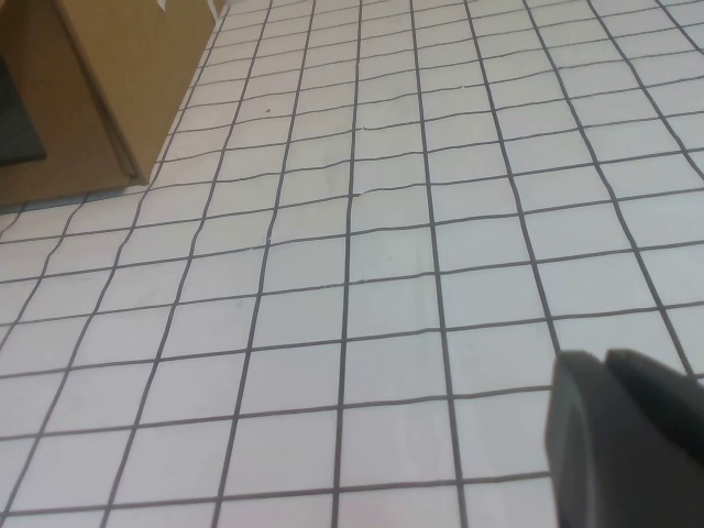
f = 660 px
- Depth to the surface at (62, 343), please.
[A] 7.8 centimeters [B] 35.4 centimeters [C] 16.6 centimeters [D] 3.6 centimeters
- B
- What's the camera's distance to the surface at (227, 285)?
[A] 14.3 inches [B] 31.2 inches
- A
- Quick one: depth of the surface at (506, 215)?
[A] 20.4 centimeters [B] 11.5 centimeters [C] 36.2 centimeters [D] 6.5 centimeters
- C
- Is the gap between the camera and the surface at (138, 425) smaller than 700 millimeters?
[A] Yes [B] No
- A
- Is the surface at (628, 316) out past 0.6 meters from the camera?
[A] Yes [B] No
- B
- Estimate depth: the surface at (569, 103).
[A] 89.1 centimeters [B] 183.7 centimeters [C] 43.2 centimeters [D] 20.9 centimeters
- C
